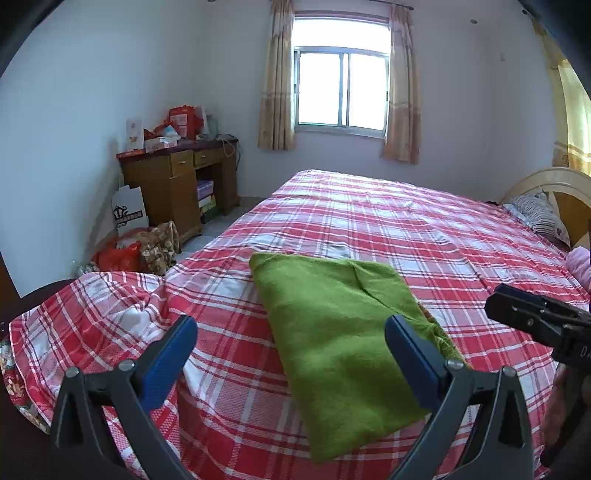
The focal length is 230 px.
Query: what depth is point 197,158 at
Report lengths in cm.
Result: approximately 153.7 centimetres
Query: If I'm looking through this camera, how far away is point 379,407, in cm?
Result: approximately 15.6 centimetres
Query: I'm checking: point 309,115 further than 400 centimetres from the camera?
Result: no
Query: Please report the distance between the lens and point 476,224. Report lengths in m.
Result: approximately 0.701 metres
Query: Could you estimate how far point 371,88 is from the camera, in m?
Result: approximately 1.703 metres
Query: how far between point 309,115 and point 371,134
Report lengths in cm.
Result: approximately 64.8 centimetres
